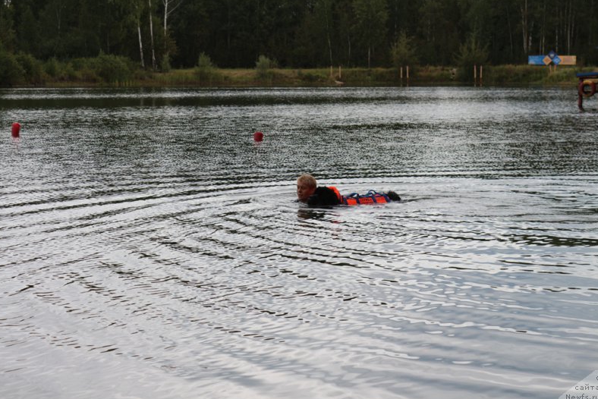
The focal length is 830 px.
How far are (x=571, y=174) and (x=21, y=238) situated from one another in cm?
1345

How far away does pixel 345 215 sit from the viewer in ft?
51.9

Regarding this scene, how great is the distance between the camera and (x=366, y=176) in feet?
70.5

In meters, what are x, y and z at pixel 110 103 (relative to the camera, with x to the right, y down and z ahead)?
(-13.94, -7.09, 61.35)

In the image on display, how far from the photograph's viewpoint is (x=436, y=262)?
1178cm

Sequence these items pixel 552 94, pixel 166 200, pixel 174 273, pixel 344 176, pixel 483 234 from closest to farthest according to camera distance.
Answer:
1. pixel 174 273
2. pixel 483 234
3. pixel 166 200
4. pixel 344 176
5. pixel 552 94

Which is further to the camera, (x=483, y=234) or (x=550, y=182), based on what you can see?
(x=550, y=182)

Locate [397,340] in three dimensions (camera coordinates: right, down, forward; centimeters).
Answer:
(103, 148, 872)

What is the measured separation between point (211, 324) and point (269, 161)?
1635cm

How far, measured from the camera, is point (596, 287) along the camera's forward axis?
10.4m

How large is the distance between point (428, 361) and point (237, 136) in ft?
90.5

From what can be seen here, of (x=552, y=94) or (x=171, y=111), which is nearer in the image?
(x=171, y=111)

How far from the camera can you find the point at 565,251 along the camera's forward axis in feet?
40.3

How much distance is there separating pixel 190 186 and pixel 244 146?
11.1m

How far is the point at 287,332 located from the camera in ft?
29.6

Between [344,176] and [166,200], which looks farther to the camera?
[344,176]

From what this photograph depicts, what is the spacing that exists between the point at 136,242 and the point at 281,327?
5.01 metres

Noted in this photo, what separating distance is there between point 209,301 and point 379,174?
40.2ft

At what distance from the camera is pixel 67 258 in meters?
12.4

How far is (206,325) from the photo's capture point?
9.28 metres

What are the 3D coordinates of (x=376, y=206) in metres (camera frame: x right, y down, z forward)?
(1.54, 0.14, 16.61)

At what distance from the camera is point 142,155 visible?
2763 centimetres

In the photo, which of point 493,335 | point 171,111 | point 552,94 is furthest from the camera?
point 552,94
